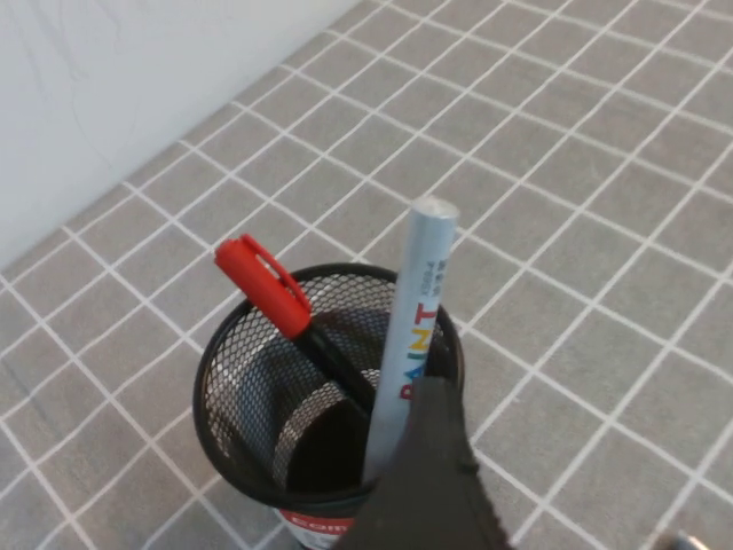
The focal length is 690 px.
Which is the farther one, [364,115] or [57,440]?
[364,115]

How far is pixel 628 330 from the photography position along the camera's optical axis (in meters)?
0.330

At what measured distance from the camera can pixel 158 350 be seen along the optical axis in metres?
0.382

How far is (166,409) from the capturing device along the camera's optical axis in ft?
1.170

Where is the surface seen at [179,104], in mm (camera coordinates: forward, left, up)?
(484, 125, 125)

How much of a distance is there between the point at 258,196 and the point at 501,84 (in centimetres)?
17.6

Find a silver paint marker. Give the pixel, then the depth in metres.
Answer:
(412, 332), 0.224 metres

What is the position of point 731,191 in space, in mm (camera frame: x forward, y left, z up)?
(368, -195, 49)

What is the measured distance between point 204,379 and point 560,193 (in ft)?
0.786

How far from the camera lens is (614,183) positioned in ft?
1.272

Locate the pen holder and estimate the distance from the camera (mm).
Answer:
(230, 391), 253 mm

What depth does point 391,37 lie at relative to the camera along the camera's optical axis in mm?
518

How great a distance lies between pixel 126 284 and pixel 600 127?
29.8 centimetres

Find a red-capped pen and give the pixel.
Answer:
(261,285)

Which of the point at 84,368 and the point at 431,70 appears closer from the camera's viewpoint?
the point at 84,368

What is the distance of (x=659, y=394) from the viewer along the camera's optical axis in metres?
0.308

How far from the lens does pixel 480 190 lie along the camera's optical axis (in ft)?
1.331

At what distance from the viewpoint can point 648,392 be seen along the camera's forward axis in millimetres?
309

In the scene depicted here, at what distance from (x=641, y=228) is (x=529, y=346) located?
9.3 centimetres

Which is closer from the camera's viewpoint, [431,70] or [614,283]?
[614,283]
